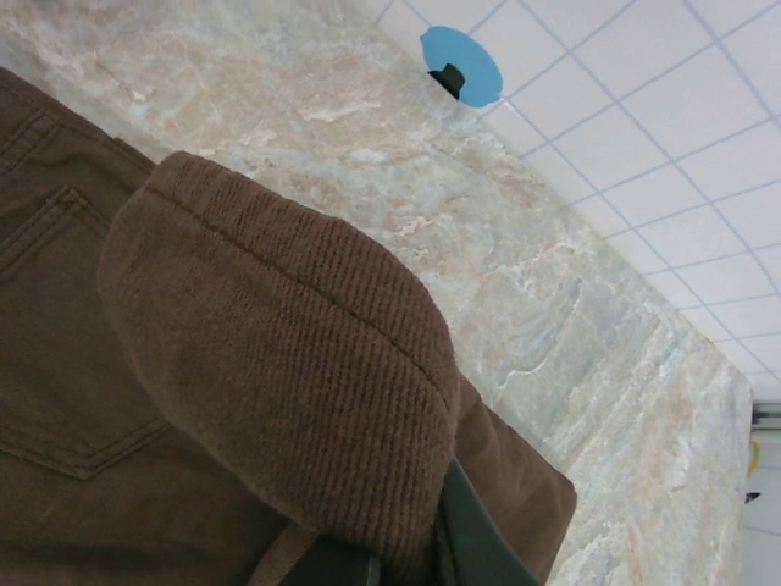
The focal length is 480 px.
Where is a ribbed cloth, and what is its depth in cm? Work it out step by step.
Location: (277, 335)
Edges: (227, 466), (375, 243)
Apparent size = sqrt((375 - 227)**2 + (466 - 243)**2) = 268 px
True size ~ 4.3 cm
Distance from the camera = focal length * true size / apparent size = 480 * 4.3 / 268 = 7.7 cm
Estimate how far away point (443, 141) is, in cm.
44.7
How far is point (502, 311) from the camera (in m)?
0.437
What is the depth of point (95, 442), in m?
0.245
